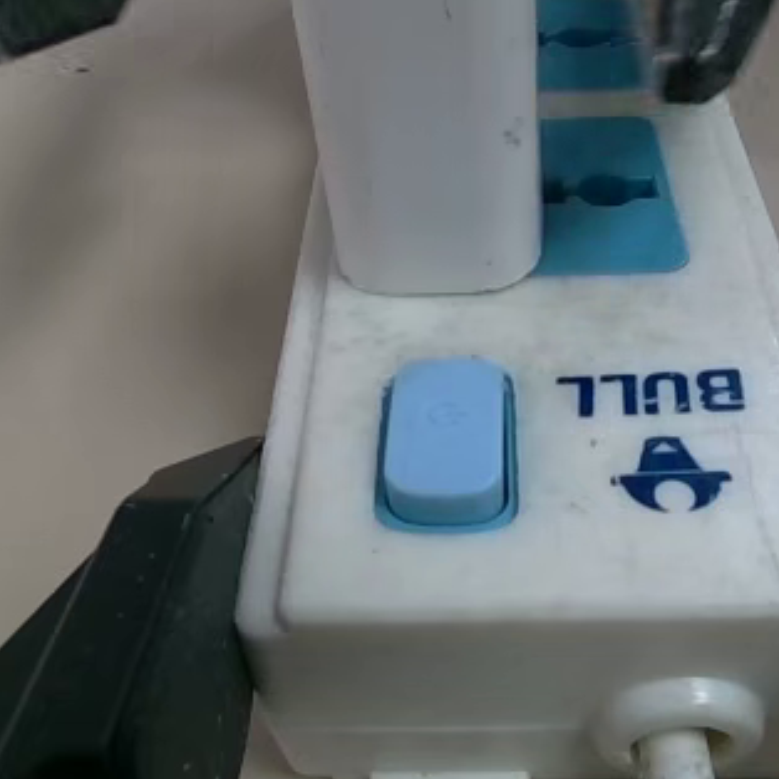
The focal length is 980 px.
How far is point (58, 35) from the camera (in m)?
0.105
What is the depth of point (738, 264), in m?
0.110
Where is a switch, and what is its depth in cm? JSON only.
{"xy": [442, 457], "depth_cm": 8.8}
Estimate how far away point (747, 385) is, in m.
0.097
